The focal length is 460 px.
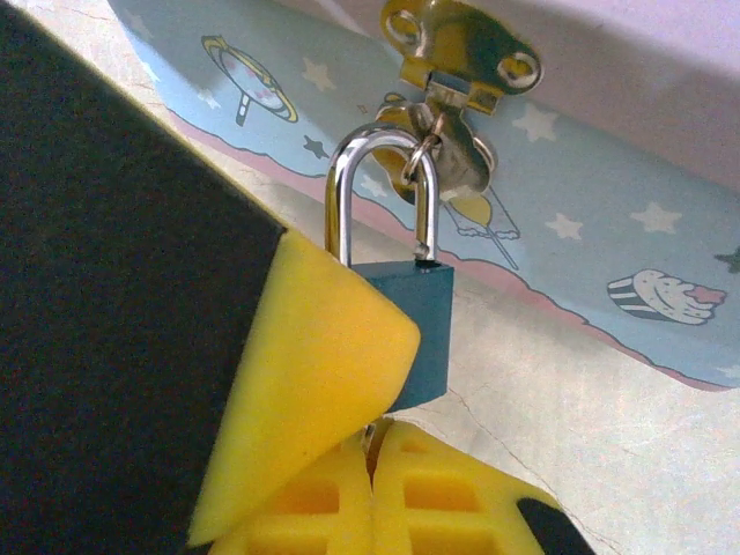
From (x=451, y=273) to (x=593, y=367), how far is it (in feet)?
0.322

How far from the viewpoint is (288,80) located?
100 millimetres

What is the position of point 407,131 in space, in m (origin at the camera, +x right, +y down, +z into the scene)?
(0.008, -0.027, 0.082)

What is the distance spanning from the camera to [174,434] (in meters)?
0.043

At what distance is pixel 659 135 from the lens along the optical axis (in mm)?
62

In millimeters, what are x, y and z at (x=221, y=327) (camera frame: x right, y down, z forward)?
(-13, 5, 42)

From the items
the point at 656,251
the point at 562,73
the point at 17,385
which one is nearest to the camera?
the point at 17,385

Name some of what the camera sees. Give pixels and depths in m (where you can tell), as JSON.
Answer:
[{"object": "brass hasp", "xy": [461, 58], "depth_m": 0.067}, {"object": "pastel cartoon-print box", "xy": [579, 220], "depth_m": 0.088}, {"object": "key", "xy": [379, 435]}, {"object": "blue padlock", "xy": [427, 330], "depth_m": 0.078}]

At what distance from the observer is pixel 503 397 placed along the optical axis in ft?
0.506

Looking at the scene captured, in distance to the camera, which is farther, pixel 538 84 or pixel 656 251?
pixel 656 251

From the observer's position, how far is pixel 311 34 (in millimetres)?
84

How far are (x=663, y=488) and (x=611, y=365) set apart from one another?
42 mm

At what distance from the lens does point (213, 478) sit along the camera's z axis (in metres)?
0.046

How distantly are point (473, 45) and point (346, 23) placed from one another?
24mm

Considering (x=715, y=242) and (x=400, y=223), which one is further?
(x=400, y=223)

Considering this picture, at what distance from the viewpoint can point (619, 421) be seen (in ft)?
0.486

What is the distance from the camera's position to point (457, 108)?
0.079m
